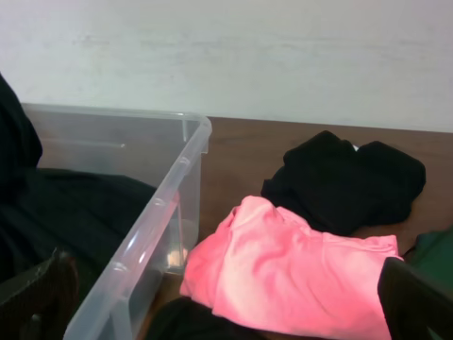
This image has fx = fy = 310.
**In image terms, is the pink garment near (283, 277) left of the end effector? Yes or no?**
No

**how much left or right till im lined up with the dark garment near (348, 188)**
Right: 0.135 m

**I need the approach-axis distance from the fingertips to the pink garment near (283, 277).**
0.108 m

**How deep is the dark garment near (348, 188) relative to the fingertips, in the gripper's pointing direction?**
0.234 m

